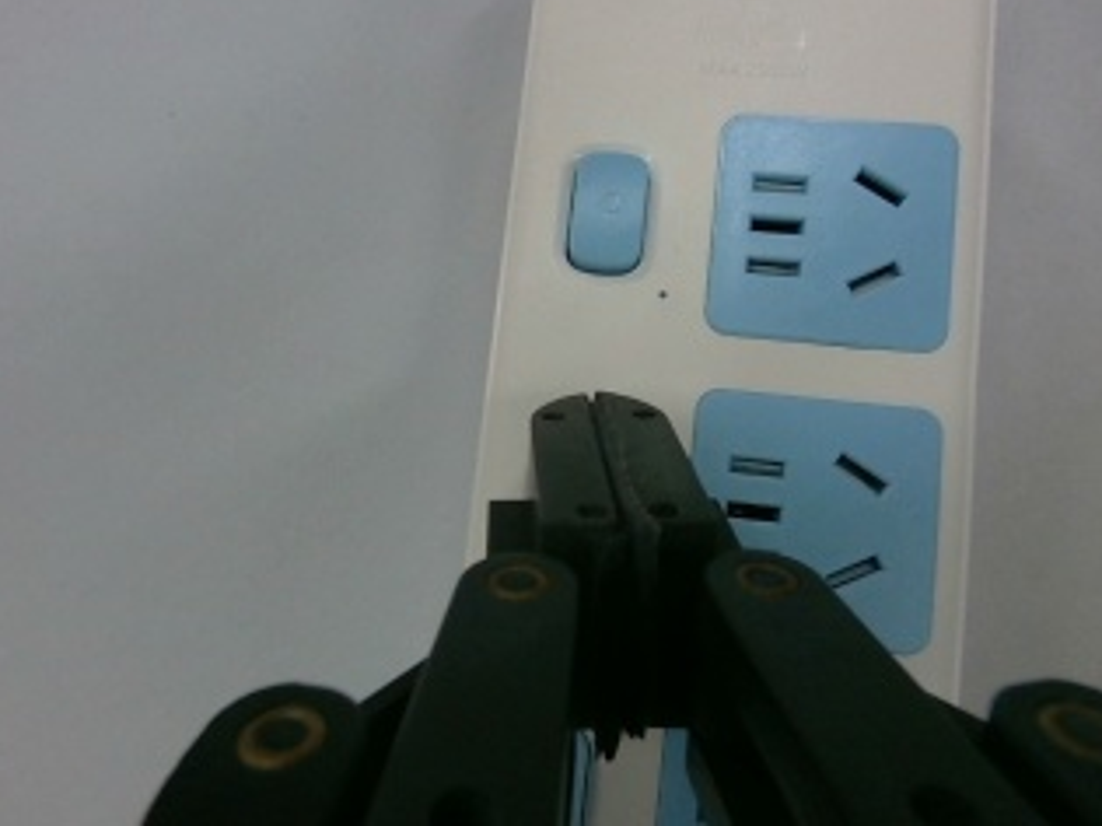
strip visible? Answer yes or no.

yes

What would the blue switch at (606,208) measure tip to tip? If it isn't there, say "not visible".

1.9 cm

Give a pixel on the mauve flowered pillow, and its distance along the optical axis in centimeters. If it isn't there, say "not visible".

not visible

